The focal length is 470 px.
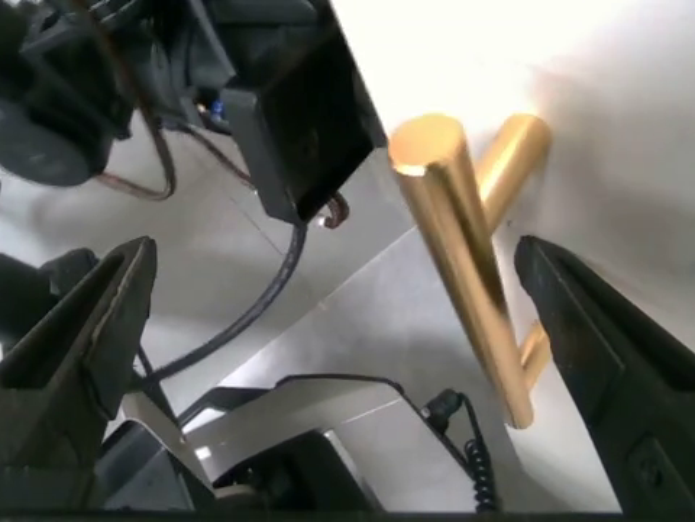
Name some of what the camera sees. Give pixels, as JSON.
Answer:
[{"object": "handle", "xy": [466, 248]}]

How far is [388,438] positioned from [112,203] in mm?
476

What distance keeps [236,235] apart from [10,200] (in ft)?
1.034

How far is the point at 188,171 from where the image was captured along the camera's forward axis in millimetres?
655

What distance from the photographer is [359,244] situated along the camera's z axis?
0.875 m

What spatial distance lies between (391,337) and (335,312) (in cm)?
13.3

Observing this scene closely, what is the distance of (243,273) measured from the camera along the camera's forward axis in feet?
2.662

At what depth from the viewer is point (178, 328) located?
0.828m

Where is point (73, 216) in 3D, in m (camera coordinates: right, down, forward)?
(-0.377, -0.061, 0.618)

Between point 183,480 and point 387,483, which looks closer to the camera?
point 183,480

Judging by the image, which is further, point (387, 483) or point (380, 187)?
point (380, 187)

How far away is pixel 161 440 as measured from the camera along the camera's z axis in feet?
1.194

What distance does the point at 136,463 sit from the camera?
36.1 centimetres

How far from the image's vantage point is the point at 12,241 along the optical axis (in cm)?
60.3

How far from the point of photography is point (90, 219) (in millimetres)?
632

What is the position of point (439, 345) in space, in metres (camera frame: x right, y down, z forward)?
(0.151, 0.142, 0.815)

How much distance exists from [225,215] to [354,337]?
0.345 m
